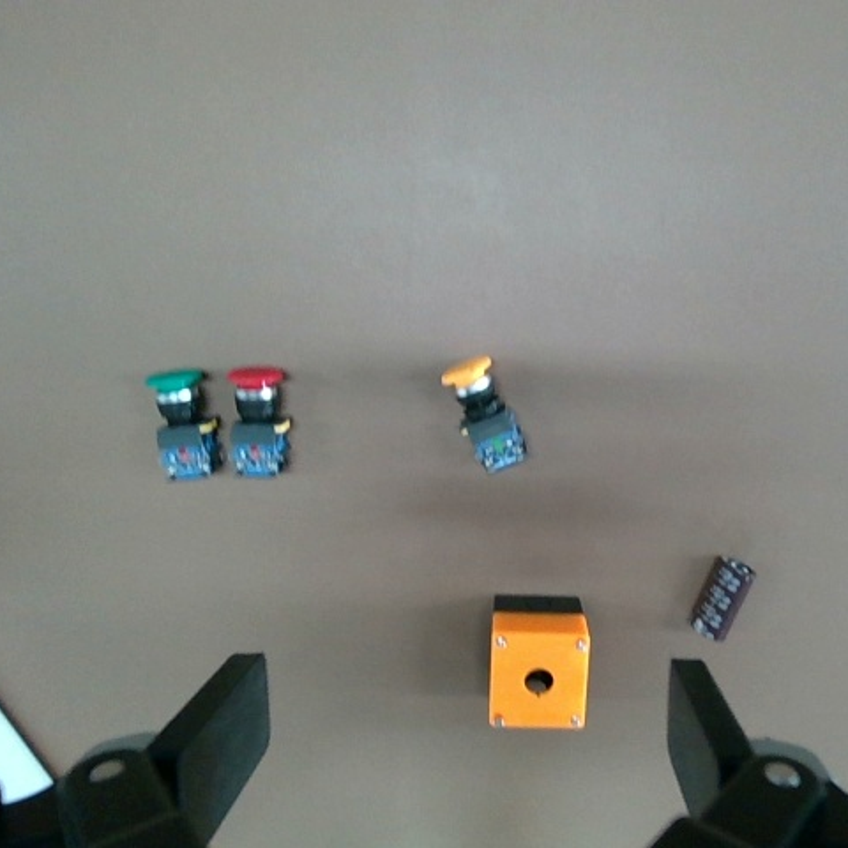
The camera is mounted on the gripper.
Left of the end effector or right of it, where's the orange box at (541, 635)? right
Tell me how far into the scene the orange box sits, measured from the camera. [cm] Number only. 49.9
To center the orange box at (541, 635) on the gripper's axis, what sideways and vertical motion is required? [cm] right: 2.9; down: 13.1
